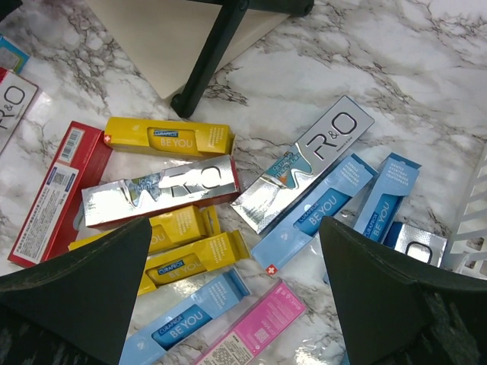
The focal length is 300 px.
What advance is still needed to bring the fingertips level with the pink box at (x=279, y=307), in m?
0.022 m
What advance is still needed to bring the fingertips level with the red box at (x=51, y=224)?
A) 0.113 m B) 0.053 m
A) 0.113 m
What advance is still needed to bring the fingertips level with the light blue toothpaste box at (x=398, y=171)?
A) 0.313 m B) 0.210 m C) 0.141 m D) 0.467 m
C) 0.141 m
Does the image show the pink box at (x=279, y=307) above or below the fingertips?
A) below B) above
A) below
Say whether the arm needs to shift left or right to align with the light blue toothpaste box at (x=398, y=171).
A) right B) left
A) right
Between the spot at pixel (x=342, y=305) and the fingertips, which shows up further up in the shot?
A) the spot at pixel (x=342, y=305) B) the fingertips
B) the fingertips
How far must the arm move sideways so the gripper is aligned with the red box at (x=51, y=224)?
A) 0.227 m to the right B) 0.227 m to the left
B) 0.227 m to the left
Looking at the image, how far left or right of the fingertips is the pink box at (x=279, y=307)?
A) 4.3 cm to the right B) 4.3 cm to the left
A) 4.3 cm to the right
